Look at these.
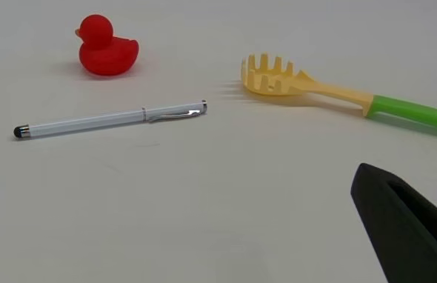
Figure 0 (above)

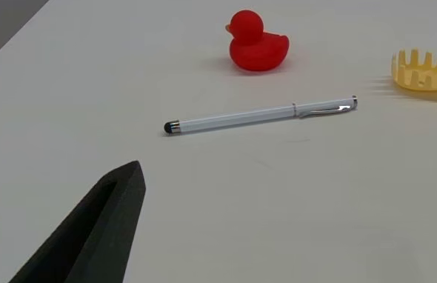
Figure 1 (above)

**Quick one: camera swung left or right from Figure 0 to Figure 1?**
left

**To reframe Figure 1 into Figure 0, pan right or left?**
right

